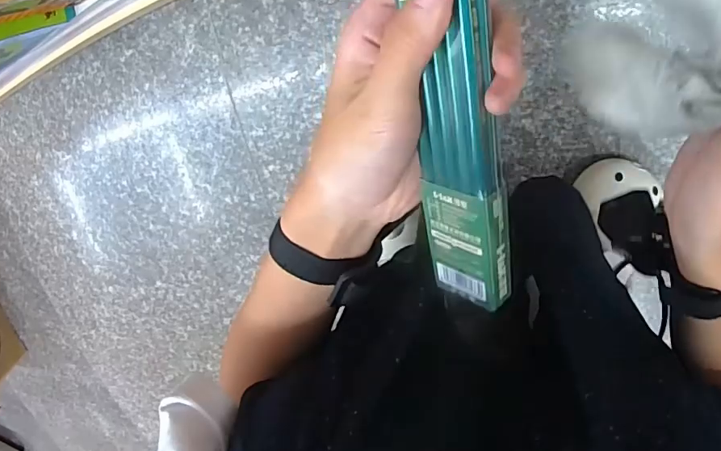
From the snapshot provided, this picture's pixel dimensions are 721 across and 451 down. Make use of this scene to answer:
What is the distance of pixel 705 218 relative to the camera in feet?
0.553

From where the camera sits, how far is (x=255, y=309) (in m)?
0.291

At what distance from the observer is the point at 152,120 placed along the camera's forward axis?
580 millimetres

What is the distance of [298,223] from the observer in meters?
0.242

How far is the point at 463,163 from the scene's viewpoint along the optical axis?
0.196m

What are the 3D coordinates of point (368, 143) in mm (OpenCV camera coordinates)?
(3, -32, 193)

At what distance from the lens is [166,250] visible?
2.207ft

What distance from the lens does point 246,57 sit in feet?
1.658

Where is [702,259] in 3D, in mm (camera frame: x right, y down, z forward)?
(155, 19, 188)

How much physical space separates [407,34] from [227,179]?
46.5 centimetres

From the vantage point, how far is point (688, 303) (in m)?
0.221

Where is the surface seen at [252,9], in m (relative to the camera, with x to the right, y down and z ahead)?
(-0.122, -0.220, 0.478)

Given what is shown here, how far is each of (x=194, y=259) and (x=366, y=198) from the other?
509mm

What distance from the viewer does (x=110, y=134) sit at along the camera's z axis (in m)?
0.605
